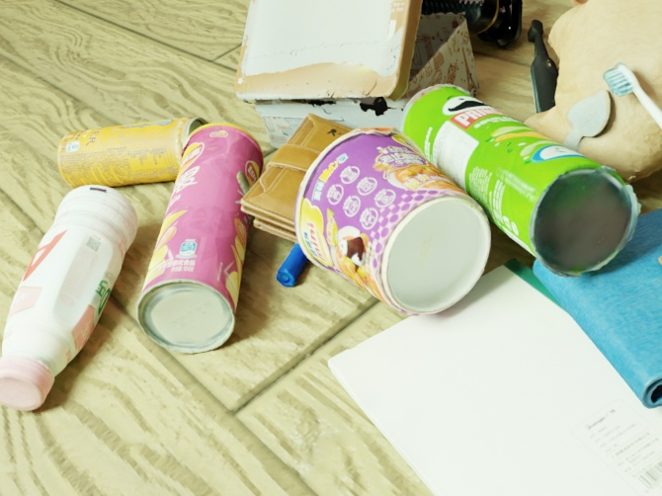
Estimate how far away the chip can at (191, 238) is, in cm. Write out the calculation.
Opposite edges: (223, 125), (178, 352)
Actual span across the line of sight ≈ 18.1 cm
Span in pixels = √((223 - 178)² + (352 - 125)²) = 231 px
Focal length ≈ 910 px
Distance from the camera = focal length · actual span / span in pixels = 910 · 18.1 / 231 = 71.3 cm
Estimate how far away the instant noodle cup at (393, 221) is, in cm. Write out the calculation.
Opposite edges: (311, 163), (476, 283)
Actual span across the line of sight ≈ 13.5 cm
Span in pixels = √((476 - 311)² + (283 - 163)²) = 204 px
Distance from the camera = focal length · actual span / span in pixels = 910 · 13.5 / 204 = 60.2 cm
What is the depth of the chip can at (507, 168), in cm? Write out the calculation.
Opposite edges: (420, 92), (621, 251)
Actual span across the line of sight ≈ 17.8 cm
Span in pixels = √((621 - 420)² + (251 - 92)²) = 256 px
Distance from the camera = focal length · actual span / span in pixels = 910 · 17.8 / 256 = 63.3 cm
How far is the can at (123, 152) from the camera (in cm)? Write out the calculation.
Opposite edges: (59, 142), (206, 123)
Actual span across the line of sight ≈ 14.1 cm
Span in pixels = √((206 - 59)² + (142 - 123)²) = 148 px
Distance from the camera = focal length · actual span / span in pixels = 910 · 14.1 / 148 = 86.7 cm
